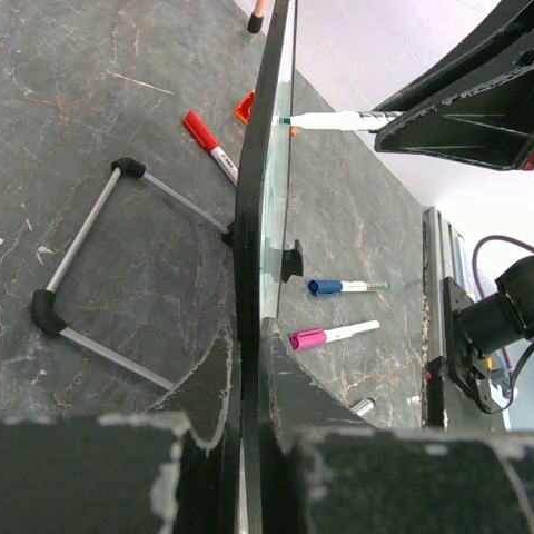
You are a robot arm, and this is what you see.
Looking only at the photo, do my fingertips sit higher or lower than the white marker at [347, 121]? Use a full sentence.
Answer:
The fingertips are lower in the photo.
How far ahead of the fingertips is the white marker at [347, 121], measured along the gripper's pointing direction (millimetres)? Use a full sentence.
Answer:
The approach-axis offset between the TCP and the white marker at [347, 121] is 142 millimetres.
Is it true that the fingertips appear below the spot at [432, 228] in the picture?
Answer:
Yes.
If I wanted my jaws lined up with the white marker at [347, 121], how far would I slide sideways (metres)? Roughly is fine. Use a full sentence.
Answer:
I need to move sideways to line up with the white marker at [347, 121], and the move is 0.05 metres right.
